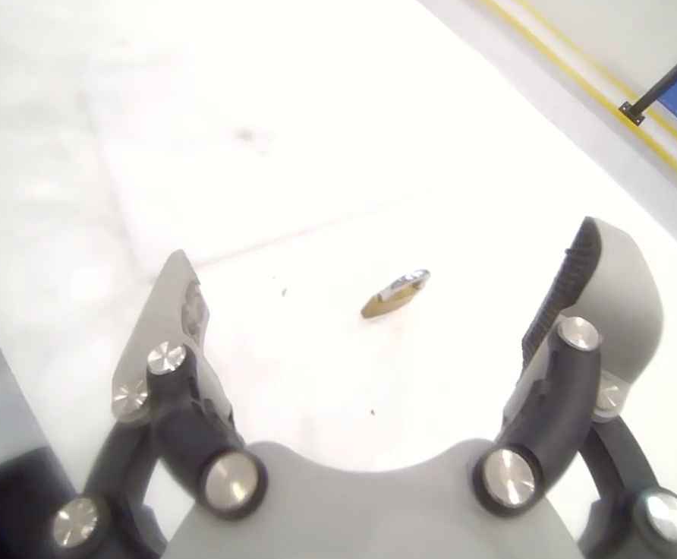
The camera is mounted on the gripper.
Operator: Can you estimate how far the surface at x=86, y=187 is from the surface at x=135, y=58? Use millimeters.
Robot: approx. 149 millimeters
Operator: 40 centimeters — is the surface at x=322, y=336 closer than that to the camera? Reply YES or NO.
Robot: YES
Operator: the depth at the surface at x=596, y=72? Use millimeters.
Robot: approx. 1639 millimeters
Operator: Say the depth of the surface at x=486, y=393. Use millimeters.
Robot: approx. 289 millimeters
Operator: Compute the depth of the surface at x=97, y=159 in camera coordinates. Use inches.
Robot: approx. 11.5 inches
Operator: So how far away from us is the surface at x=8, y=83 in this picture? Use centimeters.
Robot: approx. 30.3 centimeters
